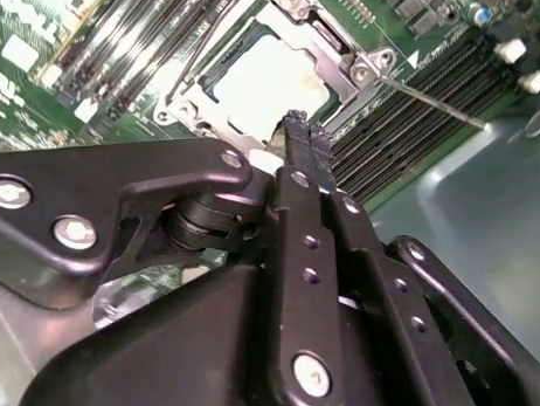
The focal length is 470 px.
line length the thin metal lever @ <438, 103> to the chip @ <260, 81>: 9 cm
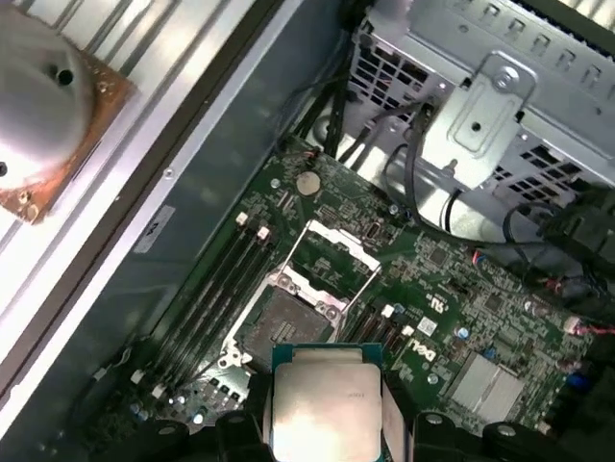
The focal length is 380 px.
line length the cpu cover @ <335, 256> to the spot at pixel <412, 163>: 10 cm
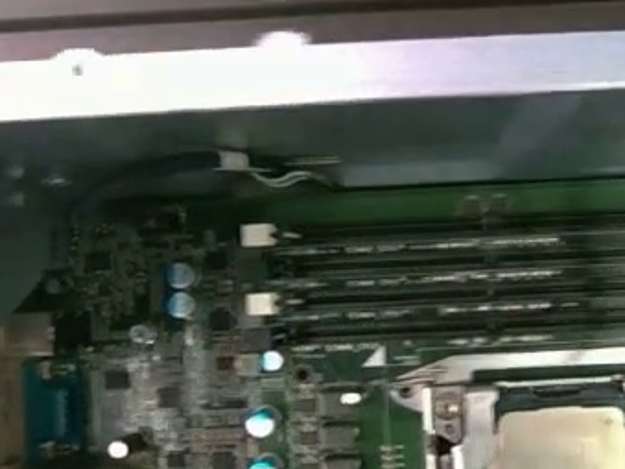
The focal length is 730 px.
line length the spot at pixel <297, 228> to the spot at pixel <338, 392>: 5 cm
